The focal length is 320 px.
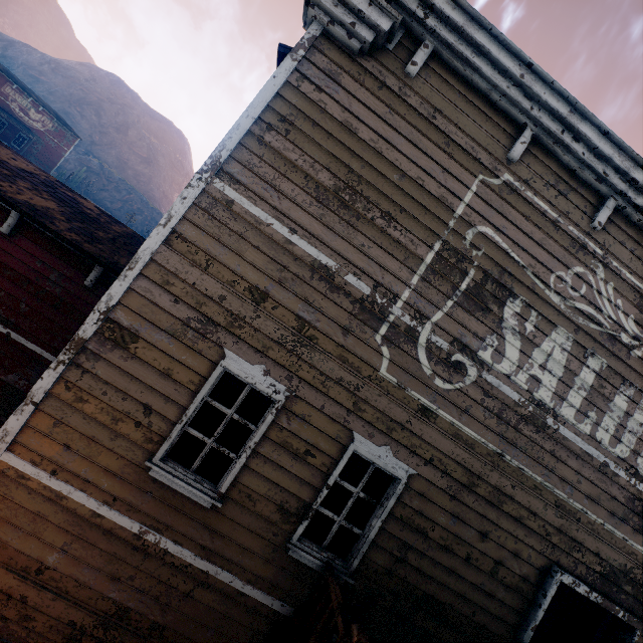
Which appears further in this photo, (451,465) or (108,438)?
(451,465)

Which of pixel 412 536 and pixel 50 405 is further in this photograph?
pixel 412 536

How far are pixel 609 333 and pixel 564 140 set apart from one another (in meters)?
2.98

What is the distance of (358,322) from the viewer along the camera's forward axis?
171 inches

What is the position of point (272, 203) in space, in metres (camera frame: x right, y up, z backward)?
(-0.63, 1.54, -4.19)

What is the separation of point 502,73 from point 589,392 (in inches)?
190

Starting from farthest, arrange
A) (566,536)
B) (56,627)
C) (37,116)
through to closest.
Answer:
(37,116)
(566,536)
(56,627)

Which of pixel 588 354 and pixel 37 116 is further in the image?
pixel 37 116

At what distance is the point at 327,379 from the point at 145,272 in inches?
103

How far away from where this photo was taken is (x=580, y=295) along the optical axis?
491 centimetres

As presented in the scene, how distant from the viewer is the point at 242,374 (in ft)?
13.3

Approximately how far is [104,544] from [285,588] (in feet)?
7.40

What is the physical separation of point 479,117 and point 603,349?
13.1 feet

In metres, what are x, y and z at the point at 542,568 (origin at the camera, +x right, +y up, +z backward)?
(3.21, -3.59, -4.68)

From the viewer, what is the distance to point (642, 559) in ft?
16.3

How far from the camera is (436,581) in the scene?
444 cm

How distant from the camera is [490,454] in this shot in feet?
15.1

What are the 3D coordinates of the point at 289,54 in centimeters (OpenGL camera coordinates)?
(-42, 353, -425)

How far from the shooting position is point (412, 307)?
176 inches

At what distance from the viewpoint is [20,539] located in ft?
12.0

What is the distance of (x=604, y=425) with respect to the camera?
4.91 metres

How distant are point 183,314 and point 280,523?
2923 millimetres

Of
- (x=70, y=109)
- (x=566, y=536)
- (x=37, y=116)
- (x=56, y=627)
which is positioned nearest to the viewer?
(x=56, y=627)
